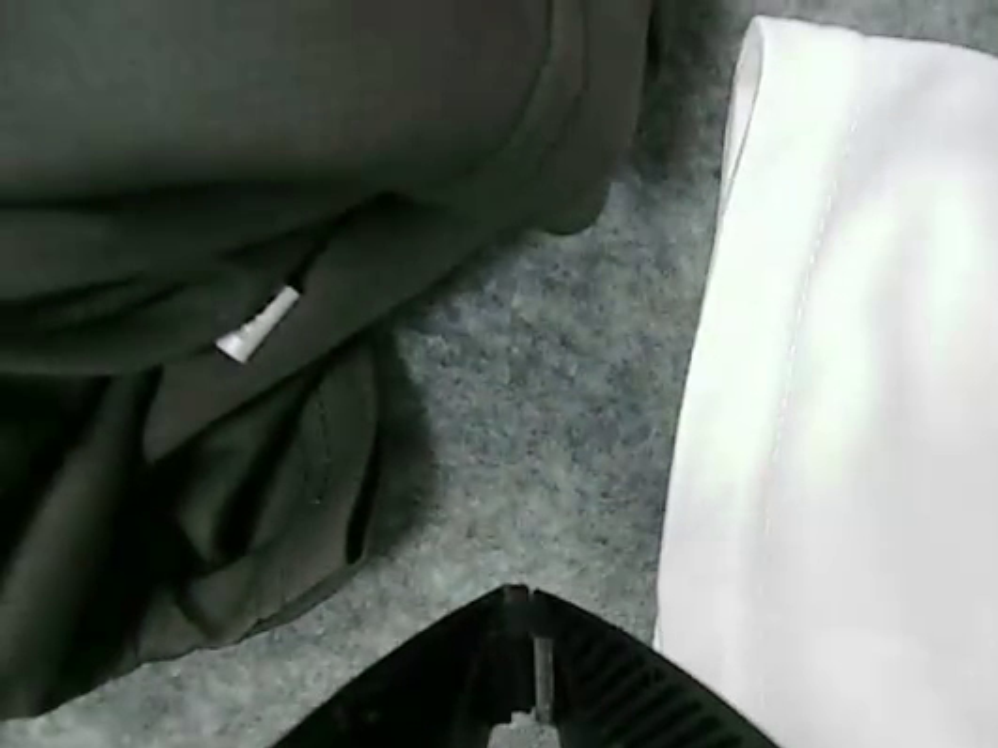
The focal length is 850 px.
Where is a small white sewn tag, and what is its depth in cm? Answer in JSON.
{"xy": [239, 342], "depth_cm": 12.8}
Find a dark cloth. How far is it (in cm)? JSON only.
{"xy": [207, 155], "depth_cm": 7.5}
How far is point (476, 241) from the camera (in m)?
0.134
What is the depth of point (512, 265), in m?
0.152
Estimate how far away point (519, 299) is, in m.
0.153
